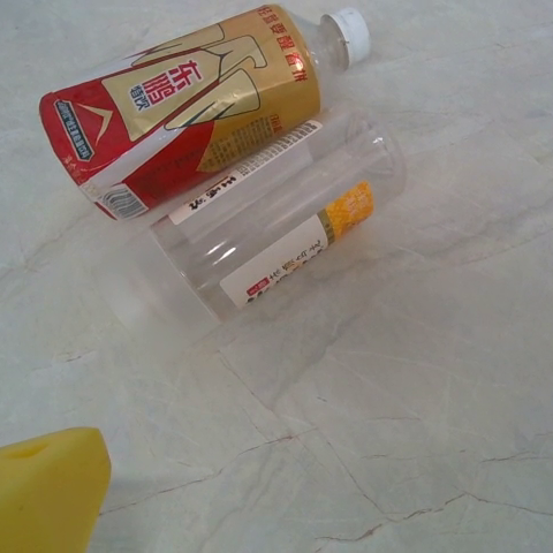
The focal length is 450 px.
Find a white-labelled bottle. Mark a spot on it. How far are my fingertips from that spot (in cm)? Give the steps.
Where the fingertips would meet: at (331, 448), depth ≈ 9.3 cm
White-labelled bottle: at (216, 254), depth ≈ 20.1 cm
Forward = object depth − fingertip depth = 20.1 − 9.3 = 10.8 cm
Right of the fingertips ≈ -4.9 cm
Down from the fingertips ≈ -4.6 cm
Distance = √(forward² + right² + down²) = √(10.8² + (-4.9)² + (-4.6)²) = 12.7 cm
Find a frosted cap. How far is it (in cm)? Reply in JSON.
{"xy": [350, 22], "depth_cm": 25.7}
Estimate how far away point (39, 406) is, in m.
0.235
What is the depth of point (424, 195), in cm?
25.9
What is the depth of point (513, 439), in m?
0.204
